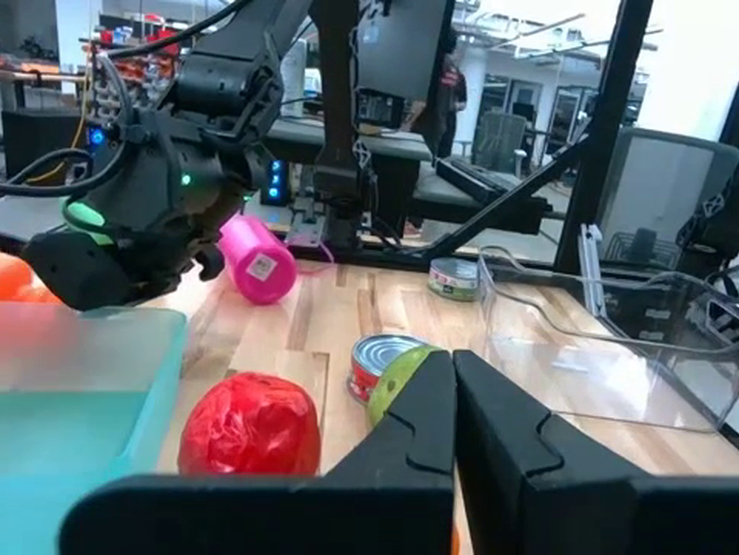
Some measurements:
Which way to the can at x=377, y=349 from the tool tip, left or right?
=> Left
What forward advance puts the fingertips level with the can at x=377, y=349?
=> 30.2 centimetres
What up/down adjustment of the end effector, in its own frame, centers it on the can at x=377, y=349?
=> Down 15.2 centimetres
